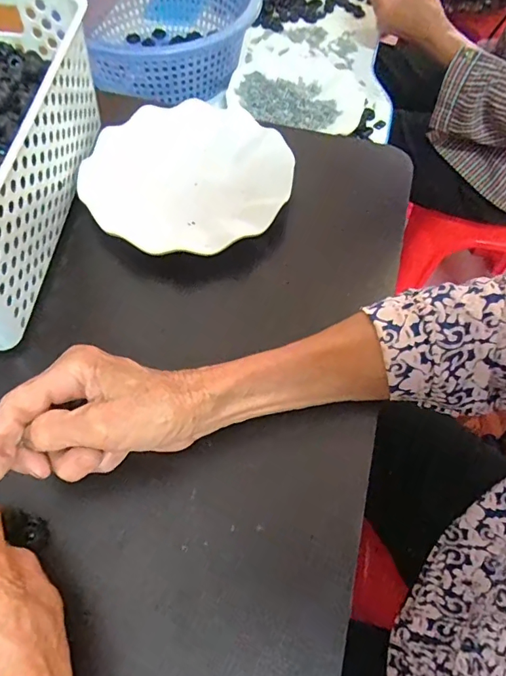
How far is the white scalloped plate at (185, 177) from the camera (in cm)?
42.3
